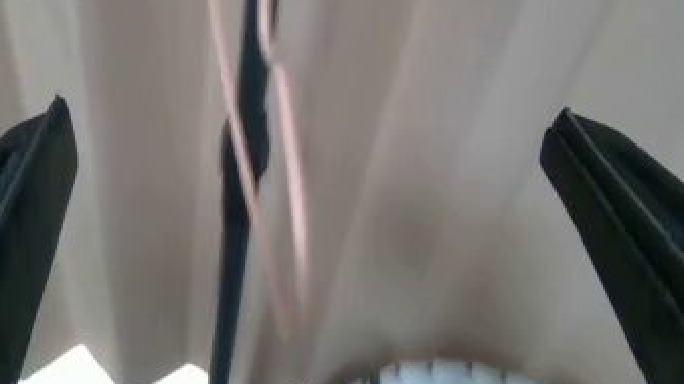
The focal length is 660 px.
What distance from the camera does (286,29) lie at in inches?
22.70

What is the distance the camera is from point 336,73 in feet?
2.013

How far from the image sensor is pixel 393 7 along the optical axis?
564 mm

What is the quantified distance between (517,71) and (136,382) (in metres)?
0.760

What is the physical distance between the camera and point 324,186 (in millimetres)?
730

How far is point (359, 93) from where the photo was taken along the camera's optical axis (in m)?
0.634

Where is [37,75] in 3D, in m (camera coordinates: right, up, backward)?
(-0.288, 0.110, -0.586)

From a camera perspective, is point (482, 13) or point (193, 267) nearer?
point (482, 13)

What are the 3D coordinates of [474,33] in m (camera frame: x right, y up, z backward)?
(0.116, 0.142, -0.596)

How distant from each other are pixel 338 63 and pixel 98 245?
15.91 inches

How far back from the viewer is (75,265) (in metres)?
0.833

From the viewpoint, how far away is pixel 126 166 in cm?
69.4

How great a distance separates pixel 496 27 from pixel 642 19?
0.129m

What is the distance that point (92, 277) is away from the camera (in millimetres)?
847

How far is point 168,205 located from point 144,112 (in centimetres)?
13.9

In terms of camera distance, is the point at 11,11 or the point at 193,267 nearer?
the point at 11,11

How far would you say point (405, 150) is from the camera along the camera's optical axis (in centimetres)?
69.8

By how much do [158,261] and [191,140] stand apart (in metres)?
0.226

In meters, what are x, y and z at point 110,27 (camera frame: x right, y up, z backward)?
(-0.209, 0.148, -0.563)

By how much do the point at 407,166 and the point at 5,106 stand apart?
1.370ft
